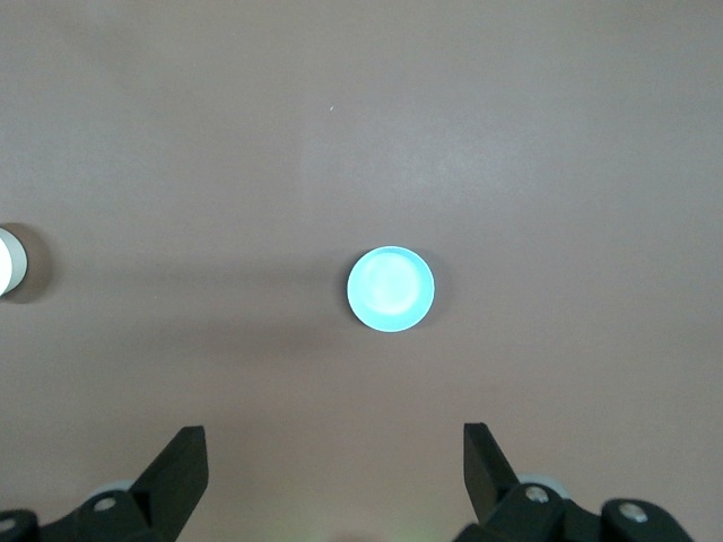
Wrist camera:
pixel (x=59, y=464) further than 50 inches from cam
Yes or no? No.
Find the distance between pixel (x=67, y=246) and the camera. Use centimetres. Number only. 63.2
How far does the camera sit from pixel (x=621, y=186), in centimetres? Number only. 61.5
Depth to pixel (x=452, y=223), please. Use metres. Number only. 0.624
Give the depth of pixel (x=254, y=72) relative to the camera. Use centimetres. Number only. 59.4
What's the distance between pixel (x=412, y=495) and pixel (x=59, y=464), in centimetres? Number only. 56.1
